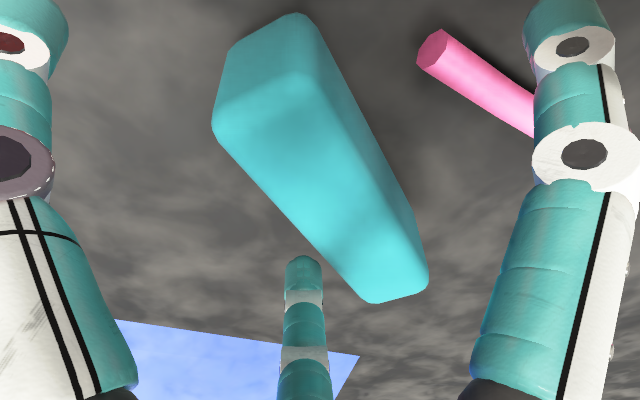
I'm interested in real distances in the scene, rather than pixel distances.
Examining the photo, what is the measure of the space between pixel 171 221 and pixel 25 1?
13.8 centimetres

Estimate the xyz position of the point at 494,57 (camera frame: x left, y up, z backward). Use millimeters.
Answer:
(-64, 52, -144)

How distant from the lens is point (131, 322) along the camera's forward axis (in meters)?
0.29

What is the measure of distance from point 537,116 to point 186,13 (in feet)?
0.36

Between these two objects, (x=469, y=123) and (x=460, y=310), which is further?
(x=460, y=310)

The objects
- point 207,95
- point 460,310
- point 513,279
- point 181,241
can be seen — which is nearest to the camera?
point 513,279

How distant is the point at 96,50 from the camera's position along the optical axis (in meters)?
0.14

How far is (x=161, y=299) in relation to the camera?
10.45 inches

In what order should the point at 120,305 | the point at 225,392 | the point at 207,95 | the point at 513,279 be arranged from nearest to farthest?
1. the point at 513,279
2. the point at 207,95
3. the point at 120,305
4. the point at 225,392

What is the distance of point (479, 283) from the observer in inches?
10.46

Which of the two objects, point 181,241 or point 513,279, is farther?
point 181,241

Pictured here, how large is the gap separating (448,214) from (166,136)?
0.476ft

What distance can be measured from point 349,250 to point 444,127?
0.07 m

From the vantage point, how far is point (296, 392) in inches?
4.13

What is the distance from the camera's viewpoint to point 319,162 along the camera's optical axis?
0.11 meters

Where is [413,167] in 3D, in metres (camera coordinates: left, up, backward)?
(-0.044, 0.015, -0.184)

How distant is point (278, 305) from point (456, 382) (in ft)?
0.83

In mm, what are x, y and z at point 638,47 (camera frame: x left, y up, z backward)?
(-117, 56, -144)

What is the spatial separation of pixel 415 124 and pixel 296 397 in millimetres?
114

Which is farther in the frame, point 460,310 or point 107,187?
point 460,310

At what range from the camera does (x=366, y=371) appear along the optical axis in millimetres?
383

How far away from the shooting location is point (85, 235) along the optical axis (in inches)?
8.34

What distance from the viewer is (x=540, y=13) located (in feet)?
0.29
